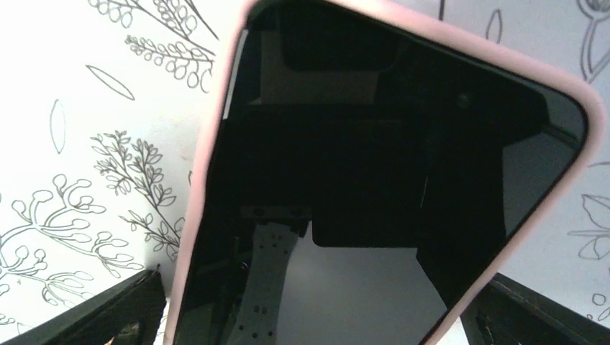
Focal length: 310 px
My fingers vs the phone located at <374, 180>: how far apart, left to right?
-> Right by 1.4 cm.
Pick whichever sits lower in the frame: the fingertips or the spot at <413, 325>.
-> The spot at <413, 325>.
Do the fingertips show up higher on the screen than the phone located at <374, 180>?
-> No.
